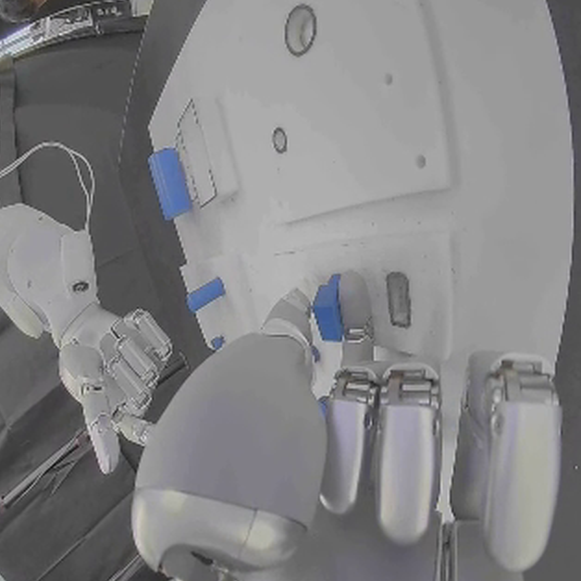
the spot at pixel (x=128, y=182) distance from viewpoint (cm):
50.1
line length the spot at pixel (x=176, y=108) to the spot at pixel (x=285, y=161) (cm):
18.2
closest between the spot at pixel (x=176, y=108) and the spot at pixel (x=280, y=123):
spot at pixel (x=280, y=123)
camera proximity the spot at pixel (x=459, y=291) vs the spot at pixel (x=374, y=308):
spot at pixel (x=459, y=291)
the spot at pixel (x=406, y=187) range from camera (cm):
10.0
